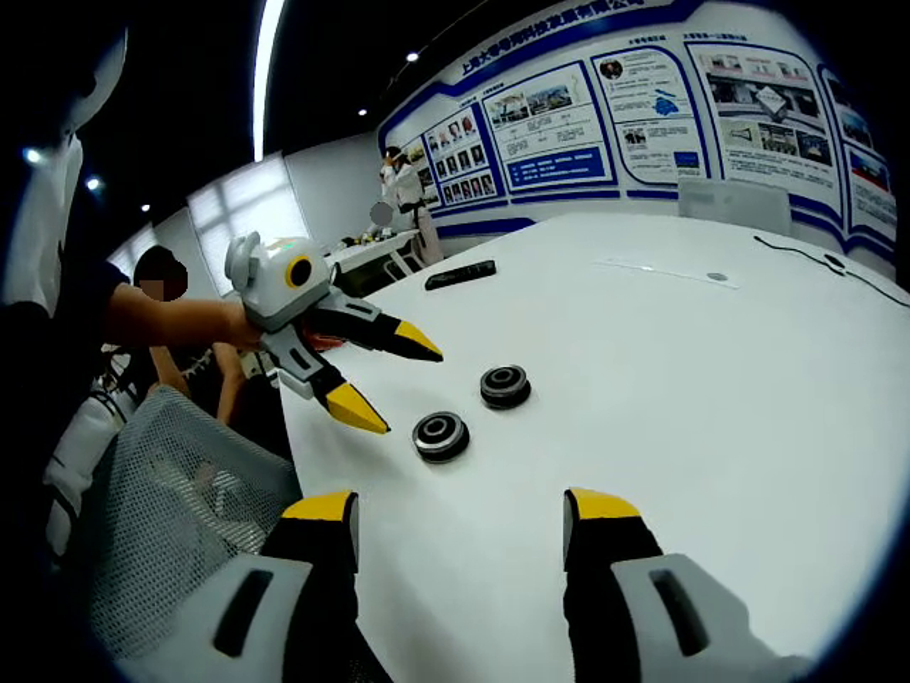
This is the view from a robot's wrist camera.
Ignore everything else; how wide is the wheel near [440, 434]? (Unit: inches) 1.6 inches
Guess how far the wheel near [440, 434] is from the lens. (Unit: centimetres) 22.2 centimetres
